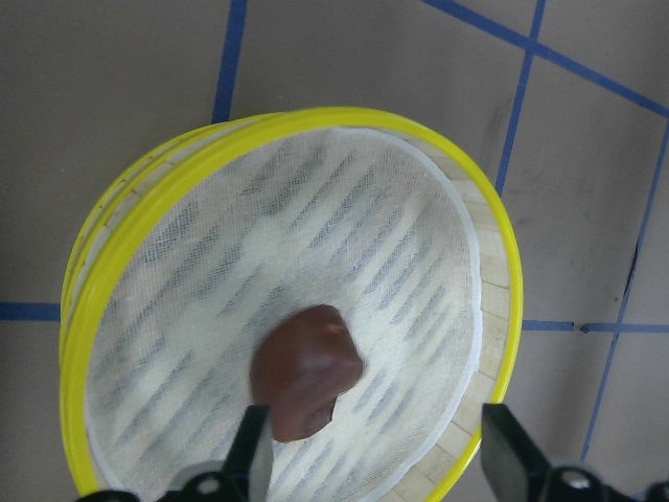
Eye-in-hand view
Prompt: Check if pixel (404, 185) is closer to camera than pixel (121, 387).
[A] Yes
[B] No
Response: [B]

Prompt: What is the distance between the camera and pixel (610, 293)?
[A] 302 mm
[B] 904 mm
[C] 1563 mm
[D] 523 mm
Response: [D]

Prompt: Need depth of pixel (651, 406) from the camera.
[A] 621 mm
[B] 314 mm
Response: [A]

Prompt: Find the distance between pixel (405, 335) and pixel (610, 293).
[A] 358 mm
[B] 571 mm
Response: [A]

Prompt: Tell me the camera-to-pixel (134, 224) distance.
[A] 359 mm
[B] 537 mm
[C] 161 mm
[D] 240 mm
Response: [C]

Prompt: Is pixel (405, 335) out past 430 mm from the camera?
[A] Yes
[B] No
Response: [B]

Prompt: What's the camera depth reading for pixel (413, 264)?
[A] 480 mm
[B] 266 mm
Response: [B]

